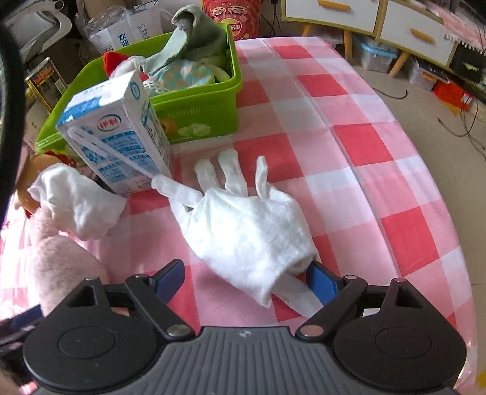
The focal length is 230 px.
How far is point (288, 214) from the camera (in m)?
0.133
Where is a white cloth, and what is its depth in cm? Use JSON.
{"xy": [255, 242], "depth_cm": 12.4}
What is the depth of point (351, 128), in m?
0.217
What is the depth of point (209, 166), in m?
0.198
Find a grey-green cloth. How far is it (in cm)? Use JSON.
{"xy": [196, 37], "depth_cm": 20.3}
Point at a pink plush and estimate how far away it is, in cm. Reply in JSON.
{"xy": [61, 262], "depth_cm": 11.4}
